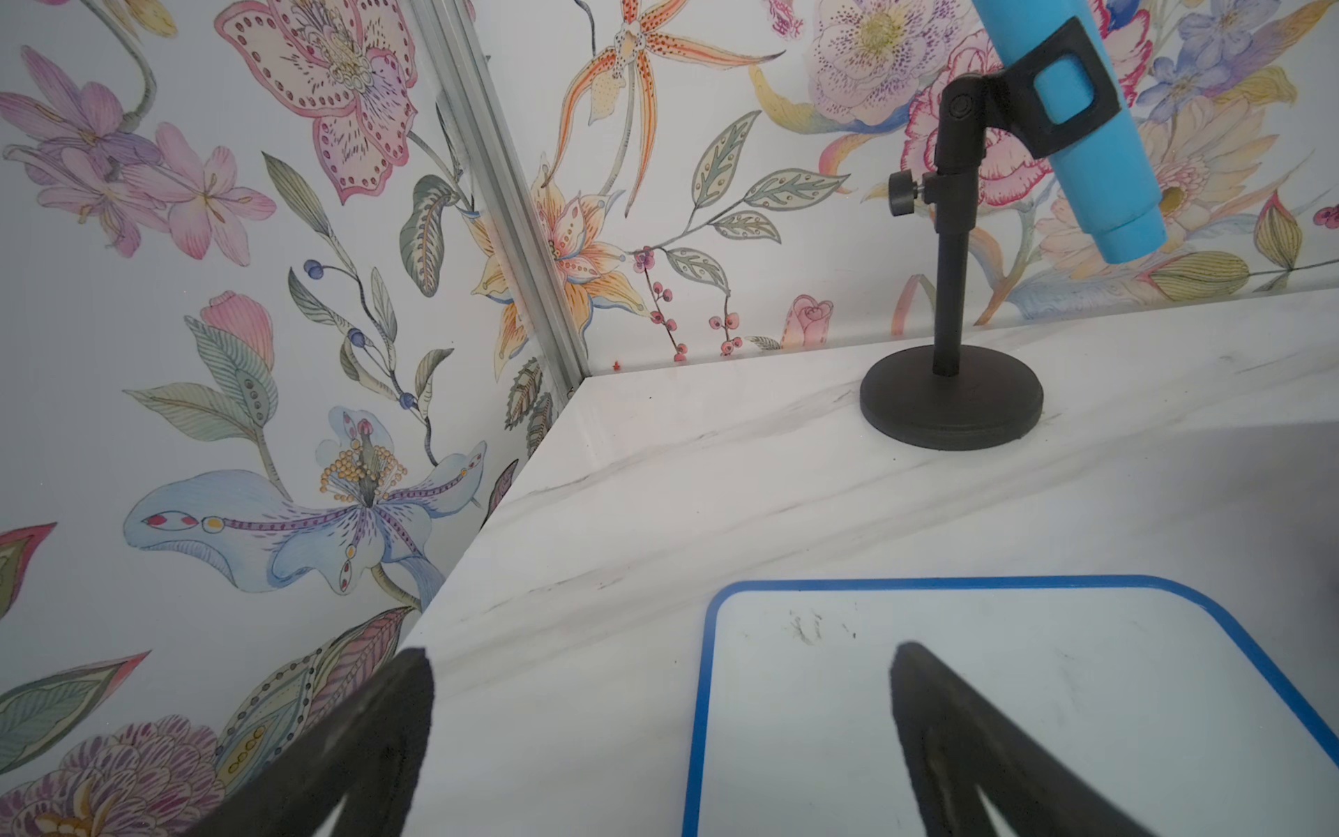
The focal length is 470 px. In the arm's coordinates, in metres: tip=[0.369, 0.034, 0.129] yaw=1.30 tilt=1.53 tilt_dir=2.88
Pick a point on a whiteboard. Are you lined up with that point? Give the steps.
Whiteboard: at (1123, 669)
Going straight down, the gripper lands: below the picture
Error right in the picture ≈ 0.155 m
Error up in the picture ≈ 0.052 m
Picture right, in the arm's axes = (cos(yaw), sin(yaw)) = (cos(1.30), sin(1.30)) = (0.267, 0.964)
Picture up, in the arm's axes = (-sin(yaw), cos(yaw)) = (-0.964, 0.267)
Move = error right · picture right + error up · picture up = 0.155 · (0.267, 0.964) + 0.052 · (-0.964, 0.267) = (-0.009, 0.163) m
New position = tip + move = (0.369, 0.034) + (-0.009, 0.163) = (0.360, 0.197) m
Length of the move = √((-0.009)² + 0.163²) = 0.163 m
Lined up (within 0.02 m)? 0.163 ≥ 0.02, so no
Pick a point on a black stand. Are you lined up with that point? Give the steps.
Black stand: at (955, 396)
Going straight down, the gripper lands: below the picture
Error right in the picture ≈ 0.180 m
Error up in the picture ≈ 0.220 m
Picture right, in the arm's axes = (cos(yaw), sin(yaw)) = (cos(1.30), sin(1.30)) = (0.267, 0.964)
Picture up, in the arm's axes = (-sin(yaw), cos(yaw)) = (-0.964, 0.267)
Move = error right · picture right + error up · picture up = 0.180 · (0.267, 0.964) + 0.220 · (-0.964, 0.267) = (-0.164, 0.232) m
New position = tip + move = (0.369, 0.034) + (-0.164, 0.232) = (0.205, 0.266) m
Length of the move = √((-0.164)² + 0.232²) = 0.284 m
Lined up (within 0.02 m)? 0.284 ≥ 0.02, so no
